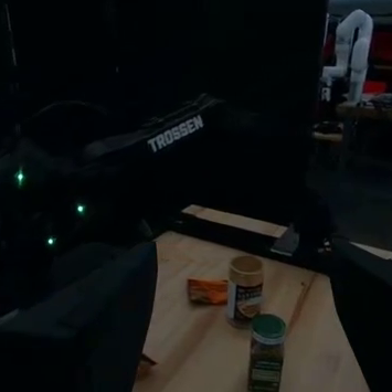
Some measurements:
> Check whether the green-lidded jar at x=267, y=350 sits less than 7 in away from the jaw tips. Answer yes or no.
No
